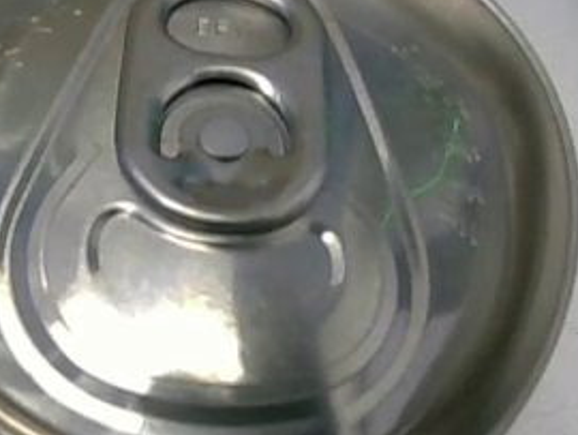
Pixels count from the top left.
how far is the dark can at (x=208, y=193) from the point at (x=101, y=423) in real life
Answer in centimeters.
Around 2.4 cm.

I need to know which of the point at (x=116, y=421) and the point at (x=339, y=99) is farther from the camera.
The point at (x=339, y=99), I'd say.

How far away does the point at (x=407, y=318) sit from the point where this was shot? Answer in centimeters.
Estimated at 8.3 cm.

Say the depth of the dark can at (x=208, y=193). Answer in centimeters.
Roughly 8.1 cm.

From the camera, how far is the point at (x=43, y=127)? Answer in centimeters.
Estimated at 8.5 cm.

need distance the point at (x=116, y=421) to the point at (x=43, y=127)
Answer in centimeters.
It comes to 3.2 cm.

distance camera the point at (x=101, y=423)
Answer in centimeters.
The point at (x=101, y=423) sits about 7.3 cm away.

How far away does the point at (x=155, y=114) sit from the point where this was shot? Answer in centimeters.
Its depth is about 8.5 cm.

